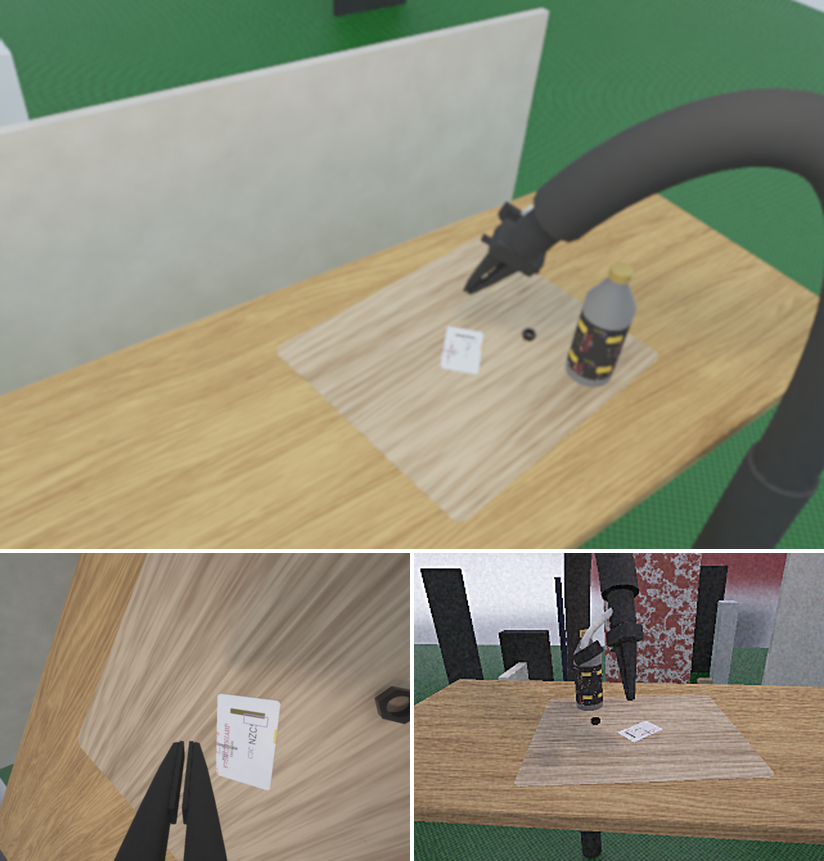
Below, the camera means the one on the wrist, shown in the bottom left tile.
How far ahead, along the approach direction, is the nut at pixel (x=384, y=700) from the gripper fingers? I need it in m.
0.03
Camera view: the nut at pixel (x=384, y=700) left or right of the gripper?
right
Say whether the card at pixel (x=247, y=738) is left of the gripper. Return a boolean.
false
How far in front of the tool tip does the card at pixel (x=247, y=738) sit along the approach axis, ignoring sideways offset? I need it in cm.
6
